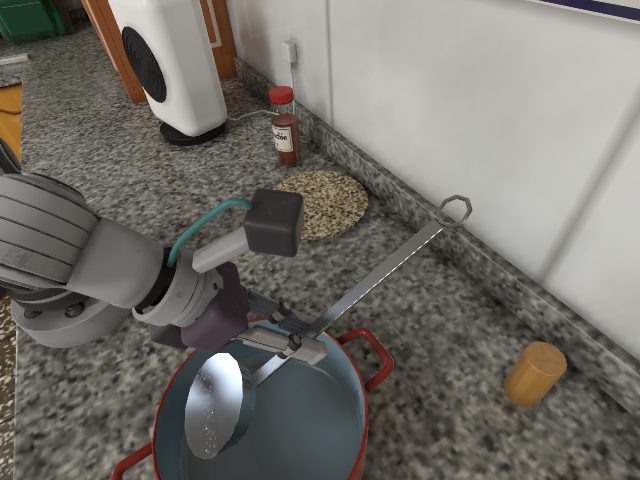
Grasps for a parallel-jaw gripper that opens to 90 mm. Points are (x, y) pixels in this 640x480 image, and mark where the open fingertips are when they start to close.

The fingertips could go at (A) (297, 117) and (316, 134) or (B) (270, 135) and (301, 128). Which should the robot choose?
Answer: B

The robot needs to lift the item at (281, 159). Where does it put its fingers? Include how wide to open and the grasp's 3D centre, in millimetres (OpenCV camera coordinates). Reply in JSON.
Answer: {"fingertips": [[268, 134], [303, 129]], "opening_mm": 76, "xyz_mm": [-72, -230, 790]}

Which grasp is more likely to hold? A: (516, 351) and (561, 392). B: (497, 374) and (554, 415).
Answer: A

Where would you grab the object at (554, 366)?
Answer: [[509, 352], [564, 391]]

